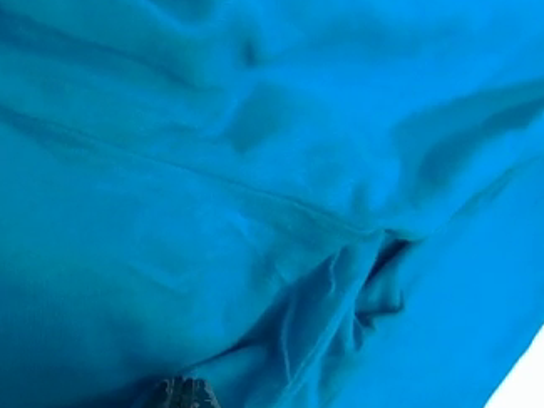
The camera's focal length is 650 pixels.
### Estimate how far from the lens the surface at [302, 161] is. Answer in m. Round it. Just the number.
0.17

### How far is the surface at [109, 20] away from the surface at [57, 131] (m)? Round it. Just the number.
0.02

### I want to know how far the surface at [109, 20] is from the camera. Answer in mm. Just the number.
124

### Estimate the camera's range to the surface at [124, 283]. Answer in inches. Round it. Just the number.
5

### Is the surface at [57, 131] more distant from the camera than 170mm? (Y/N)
N.

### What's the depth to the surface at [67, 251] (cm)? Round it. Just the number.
12

